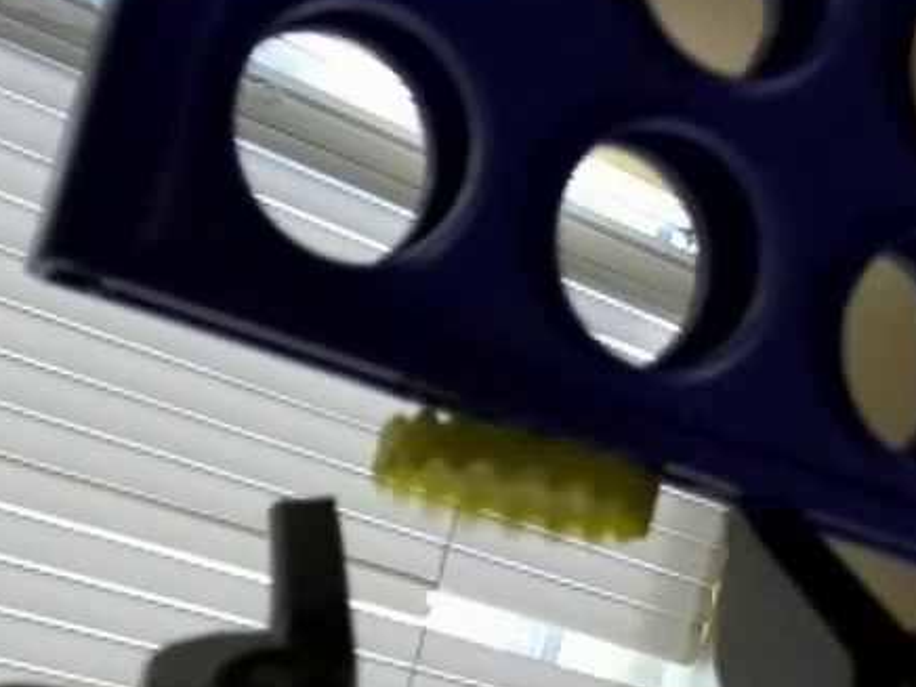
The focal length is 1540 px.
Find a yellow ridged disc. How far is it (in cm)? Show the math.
Location: (515, 477)
Edge pixels: (378, 446), (654, 509)
Size in pixels = √((654 − 378)² + (509 − 446)²) = 283 px
Real size ≈ 2.9 cm
Depth = focal length × real size / size in pixels = 1540 × 2.9 / 283 = 15.8 cm
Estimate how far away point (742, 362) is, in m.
0.159
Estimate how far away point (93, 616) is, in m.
0.686
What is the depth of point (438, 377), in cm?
15.1
